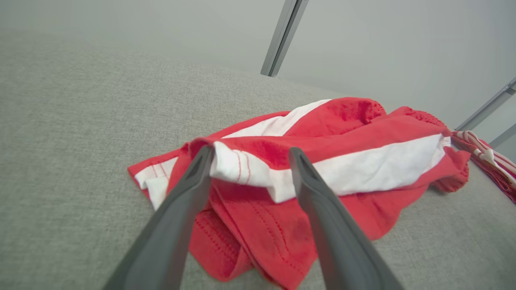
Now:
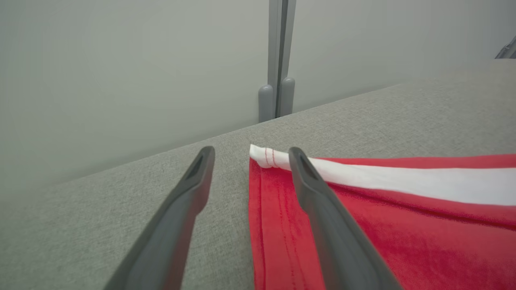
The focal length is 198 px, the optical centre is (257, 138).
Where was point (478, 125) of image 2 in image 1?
hidden
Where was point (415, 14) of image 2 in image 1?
[377, 65]
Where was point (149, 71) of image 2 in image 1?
[176, 17]
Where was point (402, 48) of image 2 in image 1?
[363, 87]
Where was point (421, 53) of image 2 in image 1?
[377, 98]
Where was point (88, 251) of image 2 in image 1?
[117, 56]
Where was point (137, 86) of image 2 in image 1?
[162, 23]
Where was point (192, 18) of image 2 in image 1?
out of view
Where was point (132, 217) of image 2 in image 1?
[147, 56]
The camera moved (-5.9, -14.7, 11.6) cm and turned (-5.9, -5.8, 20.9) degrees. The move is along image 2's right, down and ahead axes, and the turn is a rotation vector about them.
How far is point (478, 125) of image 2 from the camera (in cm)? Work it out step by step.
Match in image 1: hidden, so can't triangulate
Depth by eye: about 20.8 cm
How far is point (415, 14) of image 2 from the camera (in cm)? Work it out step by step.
Match in image 1: (377, 65)
Lens distortion: too large to triangulate
Depth by eye: about 49.7 cm
